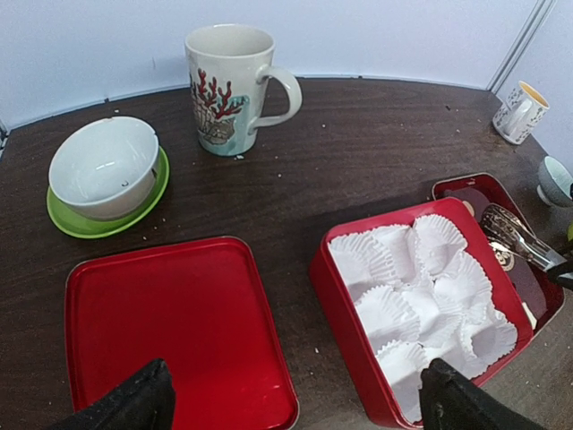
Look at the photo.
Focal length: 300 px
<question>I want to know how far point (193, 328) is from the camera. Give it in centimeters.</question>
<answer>24.1 cm</answer>
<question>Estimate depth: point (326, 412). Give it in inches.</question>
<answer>8.7 in</answer>
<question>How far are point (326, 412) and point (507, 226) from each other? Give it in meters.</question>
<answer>0.305 m</answer>
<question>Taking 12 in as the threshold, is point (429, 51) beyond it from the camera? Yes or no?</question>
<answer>Yes</answer>
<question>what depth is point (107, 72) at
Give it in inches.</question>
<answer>14.7 in</answer>
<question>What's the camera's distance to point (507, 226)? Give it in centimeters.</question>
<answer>31.7 cm</answer>
